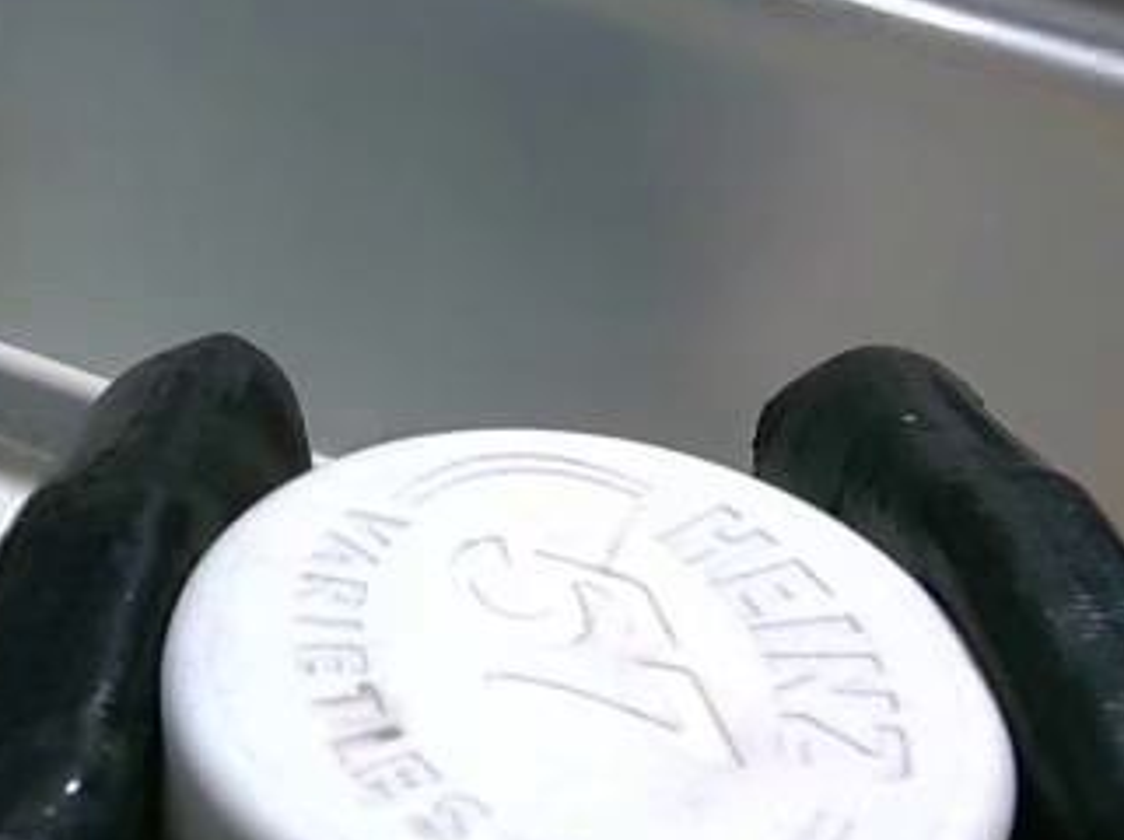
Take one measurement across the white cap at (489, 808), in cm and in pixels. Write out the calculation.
Real size ≈ 3.5 cm
Endpoints: (169, 808), (1010, 808)
Apparent size = 1010 - 169 = 841 px
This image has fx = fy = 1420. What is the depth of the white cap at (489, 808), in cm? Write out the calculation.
Distance from the camera = focal length · real size / apparent size = 1420 · 3.5 / 841 = 5.9 cm
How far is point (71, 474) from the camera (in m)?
0.078
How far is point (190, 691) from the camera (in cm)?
6.1
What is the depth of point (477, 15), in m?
0.270
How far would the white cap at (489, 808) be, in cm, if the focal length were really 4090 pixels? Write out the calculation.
Distance from the camera = focal length · real size / apparent size = 4090 · 3.5 / 841 = 17.0 cm
